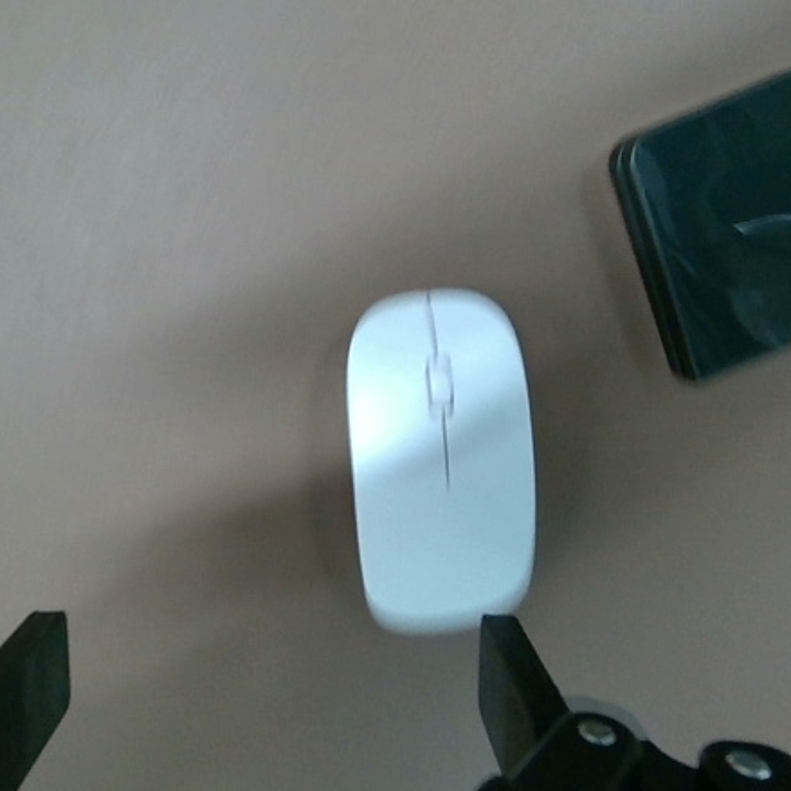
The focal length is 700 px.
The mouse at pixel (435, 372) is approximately 5.3 centimeters in width.
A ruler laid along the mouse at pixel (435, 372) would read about 10.4 centimeters.
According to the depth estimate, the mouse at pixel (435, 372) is 20.3 centimeters from the camera.
